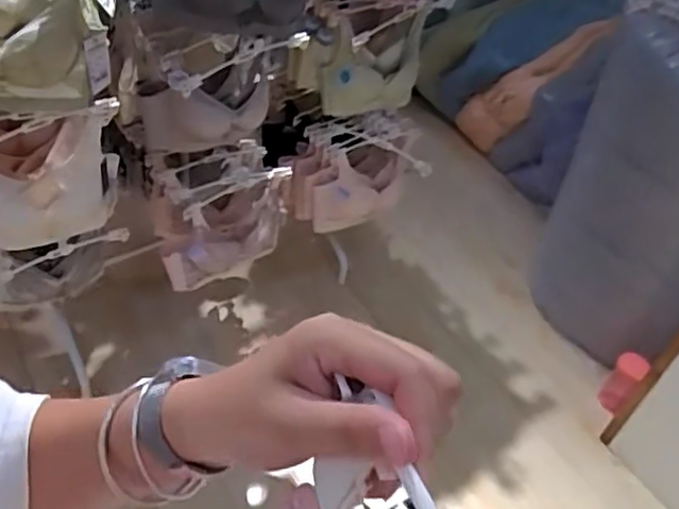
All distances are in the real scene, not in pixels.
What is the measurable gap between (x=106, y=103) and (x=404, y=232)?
127.5 cm

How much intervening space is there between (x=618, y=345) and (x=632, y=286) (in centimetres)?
16.2

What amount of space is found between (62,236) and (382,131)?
75.7cm

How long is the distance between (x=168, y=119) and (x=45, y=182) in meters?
0.287

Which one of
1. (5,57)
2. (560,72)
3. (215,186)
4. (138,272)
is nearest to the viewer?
(5,57)

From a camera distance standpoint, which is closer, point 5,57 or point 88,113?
point 5,57

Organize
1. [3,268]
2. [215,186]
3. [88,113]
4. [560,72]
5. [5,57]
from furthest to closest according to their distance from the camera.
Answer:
[560,72] > [215,186] > [3,268] > [88,113] > [5,57]

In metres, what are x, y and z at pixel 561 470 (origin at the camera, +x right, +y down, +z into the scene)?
(0.486, 0.468, 1.670)

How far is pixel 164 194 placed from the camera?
1436 mm

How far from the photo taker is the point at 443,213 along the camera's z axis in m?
2.161

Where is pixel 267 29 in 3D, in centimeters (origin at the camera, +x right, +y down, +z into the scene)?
(-12.4, -38.4, 108.9)

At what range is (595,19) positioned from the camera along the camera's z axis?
220.5 cm

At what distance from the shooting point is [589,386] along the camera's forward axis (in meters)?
1.806

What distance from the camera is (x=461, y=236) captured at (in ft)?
6.983

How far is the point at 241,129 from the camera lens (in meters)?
1.329

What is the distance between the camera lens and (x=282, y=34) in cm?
112.4

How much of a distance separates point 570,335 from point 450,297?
32.4 centimetres

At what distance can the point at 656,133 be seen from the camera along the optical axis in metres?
1.506

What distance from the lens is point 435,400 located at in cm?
28.3

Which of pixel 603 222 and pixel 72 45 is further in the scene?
pixel 603 222

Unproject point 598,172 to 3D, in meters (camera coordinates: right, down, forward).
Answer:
(0.624, -0.210, 1.703)

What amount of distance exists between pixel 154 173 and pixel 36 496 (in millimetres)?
1096

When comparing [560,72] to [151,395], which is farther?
[560,72]
